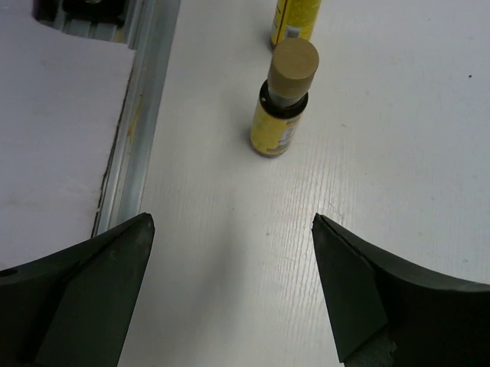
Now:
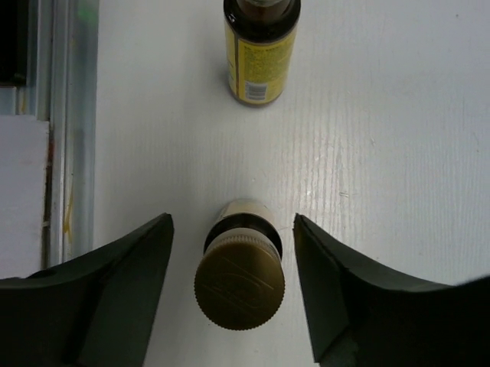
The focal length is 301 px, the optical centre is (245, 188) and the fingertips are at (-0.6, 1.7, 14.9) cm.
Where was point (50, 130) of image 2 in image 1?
[134, 57]
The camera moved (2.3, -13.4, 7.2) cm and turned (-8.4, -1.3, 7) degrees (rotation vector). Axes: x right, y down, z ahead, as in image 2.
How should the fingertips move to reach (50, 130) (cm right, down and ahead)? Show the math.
Same point in image 1: (134, 57)
Lens distortion: small
With the camera's turn undone = (134, 57) rotated by (8.4, 1.3, -7) degrees = (115, 18)
Shift in y = 18 − 130 = -112 px
Pixels from centre = 18 − 188 = -170 px
Depth = (focal length × move down − pixels from centre × move ahead) / shift = (301 × (-13.4) − (-170) × 7.2) / (-112) = (-4033.4 − (-1224)) / (-112) = -2809.4 / (-112) = 25.1 cm
Right of the camera ≈ -16.5 cm
Down from the camera ≈ -4.9 cm
From the fingertips = (right, down, depth) − fingertips = (-16.5, -4.9, 25.1) − (-0.6, 1.7, 14.9) = (-15.9, -6.6, 10.2) cm
Between the fingers? no
